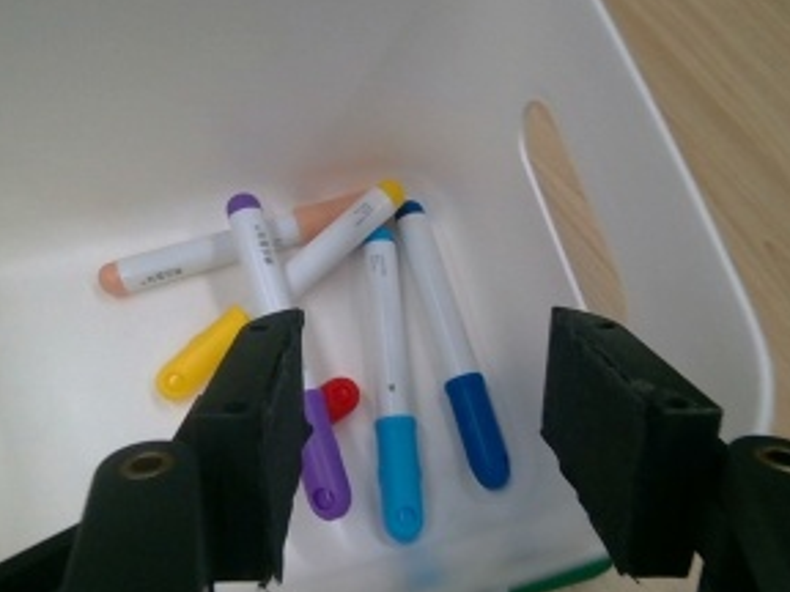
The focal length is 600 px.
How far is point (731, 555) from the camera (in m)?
0.066
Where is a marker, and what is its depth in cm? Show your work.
Location: (467, 387)
Opposite edges: (407, 205), (497, 487)
Span in the image = sqrt((497 - 407)^2 + (487 - 205)^2) = 296 px
Physical span ≈ 12.9 cm
Depth = focal length * physical span / span in the image = 600 * 12.9 / 296 = 26.1 cm
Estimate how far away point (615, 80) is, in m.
0.151
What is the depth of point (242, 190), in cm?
27.0
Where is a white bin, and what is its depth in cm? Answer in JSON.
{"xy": [39, 124], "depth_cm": 21.3}
